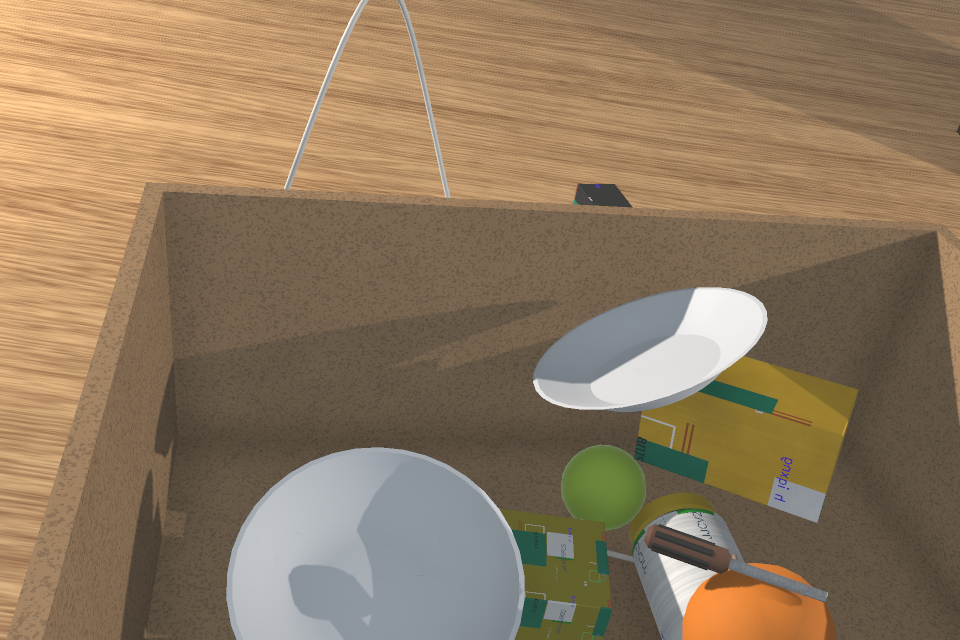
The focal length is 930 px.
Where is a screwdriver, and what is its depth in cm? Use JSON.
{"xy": [717, 559], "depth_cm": 49.7}
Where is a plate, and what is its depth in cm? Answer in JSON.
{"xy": [650, 350], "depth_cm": 65.6}
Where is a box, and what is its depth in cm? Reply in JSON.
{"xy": [754, 435], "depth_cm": 61.1}
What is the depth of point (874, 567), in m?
0.720
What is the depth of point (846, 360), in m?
0.792
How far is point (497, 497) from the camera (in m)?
0.727
